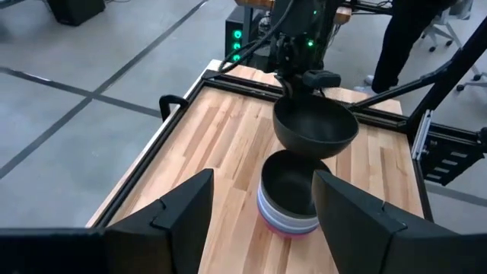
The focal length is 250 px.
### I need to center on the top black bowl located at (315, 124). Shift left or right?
Right.

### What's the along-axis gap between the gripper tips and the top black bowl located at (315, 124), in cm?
36.2 cm.

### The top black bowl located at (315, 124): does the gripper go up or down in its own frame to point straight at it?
Down.

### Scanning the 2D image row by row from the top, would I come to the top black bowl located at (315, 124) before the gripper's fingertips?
Yes.

